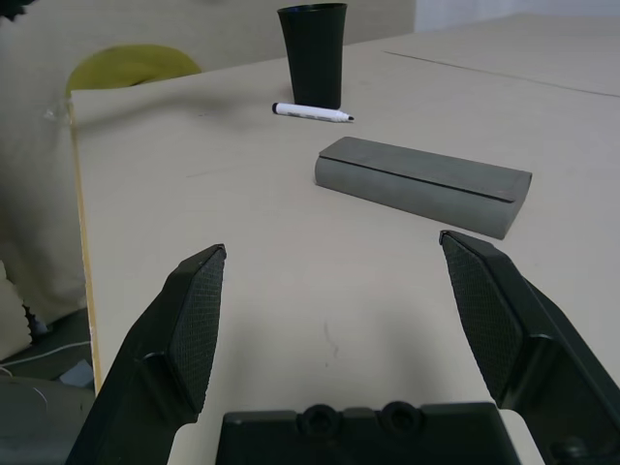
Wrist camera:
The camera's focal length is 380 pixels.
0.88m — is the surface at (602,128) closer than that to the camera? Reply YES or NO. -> YES
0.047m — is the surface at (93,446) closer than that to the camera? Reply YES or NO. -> NO
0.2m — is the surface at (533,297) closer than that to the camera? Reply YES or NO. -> YES
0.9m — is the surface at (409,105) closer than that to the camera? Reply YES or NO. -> YES
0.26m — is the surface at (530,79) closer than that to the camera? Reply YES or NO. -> NO
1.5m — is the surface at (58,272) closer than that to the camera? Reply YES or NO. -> YES
